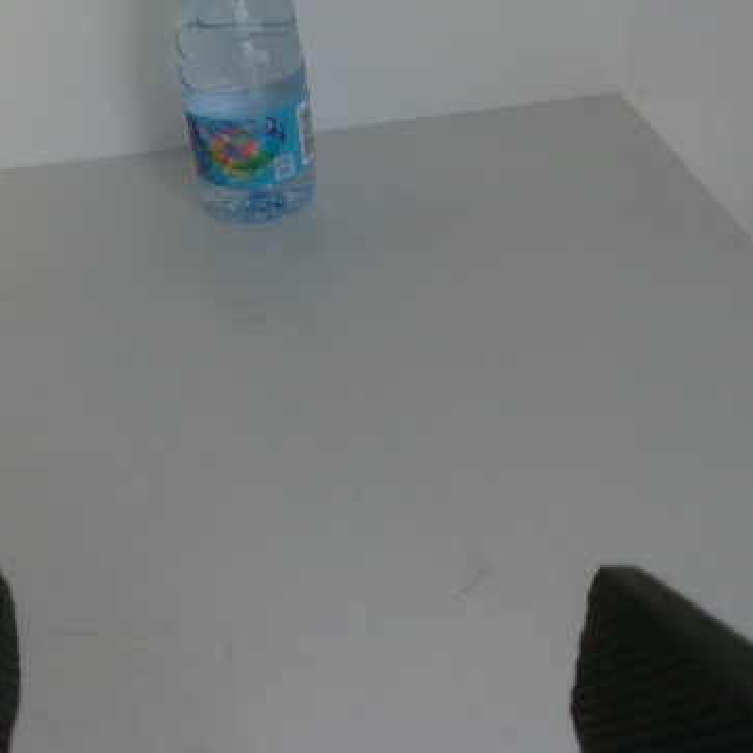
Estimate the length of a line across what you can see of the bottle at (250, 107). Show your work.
Physical span: about 6.4 cm
Edges: (186, 114), (309, 101)
Span in pixels = sqrt((309 - 186)^2 + (114 - 101)^2) = 124 px
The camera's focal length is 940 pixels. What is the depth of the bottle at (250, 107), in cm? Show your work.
Depth = focal length * physical span / span in pixels = 940 * 6.4 / 124 = 48.5 cm
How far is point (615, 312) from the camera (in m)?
0.406
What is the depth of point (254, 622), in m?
0.295
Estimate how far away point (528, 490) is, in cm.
32.7
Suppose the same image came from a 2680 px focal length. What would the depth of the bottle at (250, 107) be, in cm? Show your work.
Depth = focal length * physical span / span in pixels = 2680 * 6.4 / 124 = 138.3 cm
